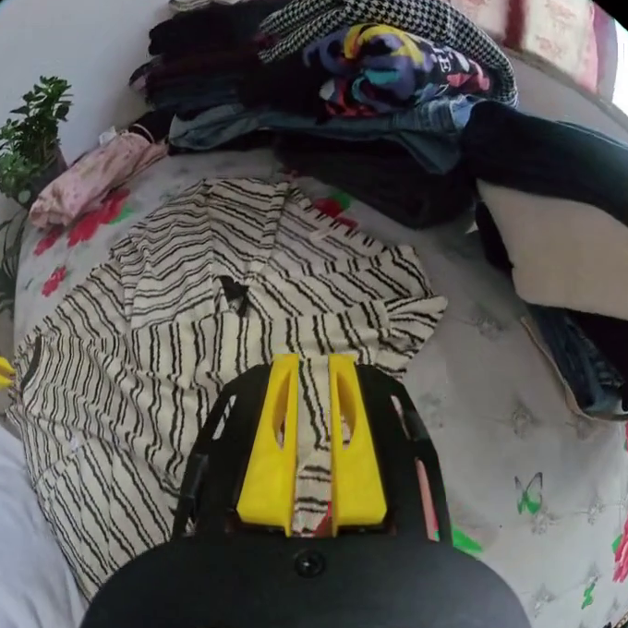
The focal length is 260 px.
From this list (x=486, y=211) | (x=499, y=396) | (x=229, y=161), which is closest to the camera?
(x=499, y=396)

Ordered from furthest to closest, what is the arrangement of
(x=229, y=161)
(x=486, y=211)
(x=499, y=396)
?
(x=229, y=161) > (x=486, y=211) > (x=499, y=396)

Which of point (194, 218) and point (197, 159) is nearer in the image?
point (194, 218)

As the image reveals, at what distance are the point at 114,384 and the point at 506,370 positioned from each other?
68.3cm

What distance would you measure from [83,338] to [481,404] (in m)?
0.77

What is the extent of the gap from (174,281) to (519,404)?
657 millimetres

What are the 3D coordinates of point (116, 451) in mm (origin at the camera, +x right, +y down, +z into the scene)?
(-318, 207, 302)

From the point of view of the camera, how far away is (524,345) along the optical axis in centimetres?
39.4

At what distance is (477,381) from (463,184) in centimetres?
40.7

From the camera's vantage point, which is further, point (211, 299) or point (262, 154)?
point (262, 154)

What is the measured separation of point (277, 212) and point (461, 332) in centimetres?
45.2

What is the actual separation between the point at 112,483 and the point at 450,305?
0.65 m

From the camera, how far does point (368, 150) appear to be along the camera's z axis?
0.53m

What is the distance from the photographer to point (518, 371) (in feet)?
1.21

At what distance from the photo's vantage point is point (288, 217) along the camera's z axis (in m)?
0.57

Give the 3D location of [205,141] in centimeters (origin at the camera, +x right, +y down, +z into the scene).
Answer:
(-37.1, -63.8, 79.5)

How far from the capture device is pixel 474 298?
0.45m

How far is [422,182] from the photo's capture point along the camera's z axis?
1.614ft

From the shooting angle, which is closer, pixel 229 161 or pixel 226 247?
pixel 226 247

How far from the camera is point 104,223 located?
0.67m

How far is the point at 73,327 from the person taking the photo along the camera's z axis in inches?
17.49

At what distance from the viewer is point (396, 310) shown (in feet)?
1.34

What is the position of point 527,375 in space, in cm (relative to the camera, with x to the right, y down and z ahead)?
(38.0, 8.9, 36.4)
